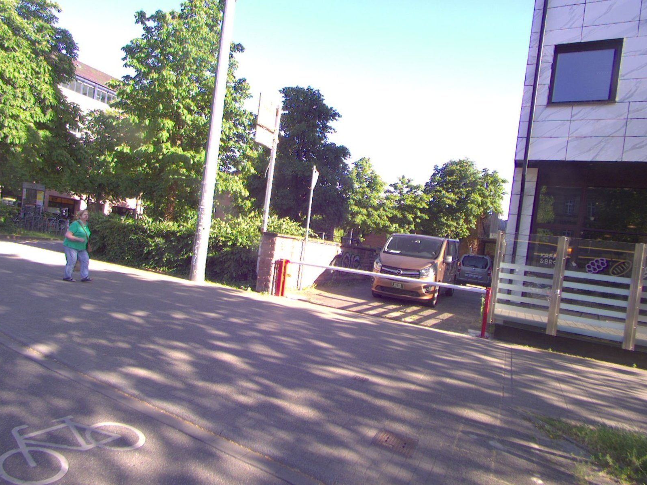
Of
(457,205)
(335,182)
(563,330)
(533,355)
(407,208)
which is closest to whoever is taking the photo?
(533,355)

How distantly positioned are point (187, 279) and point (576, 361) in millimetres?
9578

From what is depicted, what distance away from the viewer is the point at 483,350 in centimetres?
700

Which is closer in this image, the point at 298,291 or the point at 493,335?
the point at 493,335

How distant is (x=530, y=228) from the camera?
11950mm

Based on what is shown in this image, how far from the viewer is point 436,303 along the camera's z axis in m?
11.3

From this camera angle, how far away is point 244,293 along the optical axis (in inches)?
403

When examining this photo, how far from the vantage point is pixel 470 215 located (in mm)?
35939

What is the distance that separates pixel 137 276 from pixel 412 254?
778 cm

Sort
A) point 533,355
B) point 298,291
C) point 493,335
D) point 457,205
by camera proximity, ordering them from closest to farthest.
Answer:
point 533,355
point 493,335
point 298,291
point 457,205

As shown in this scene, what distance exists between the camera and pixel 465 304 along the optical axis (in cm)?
1241

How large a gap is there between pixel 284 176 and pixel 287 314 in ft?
54.5

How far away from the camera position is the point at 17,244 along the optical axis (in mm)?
15446

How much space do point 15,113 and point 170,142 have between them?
951cm

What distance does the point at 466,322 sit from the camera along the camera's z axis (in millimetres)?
9759

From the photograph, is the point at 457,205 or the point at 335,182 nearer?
the point at 335,182

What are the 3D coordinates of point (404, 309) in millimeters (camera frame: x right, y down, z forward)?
(2140, 1714, 10647)

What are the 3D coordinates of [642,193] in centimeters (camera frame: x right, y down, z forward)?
(912, -135, 1187)

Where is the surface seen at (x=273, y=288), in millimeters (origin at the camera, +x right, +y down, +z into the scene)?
(-1342, 1178, 10551)

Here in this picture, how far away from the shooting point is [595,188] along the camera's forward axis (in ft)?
39.3

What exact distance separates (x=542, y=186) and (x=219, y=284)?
393 inches

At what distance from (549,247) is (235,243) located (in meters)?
14.8
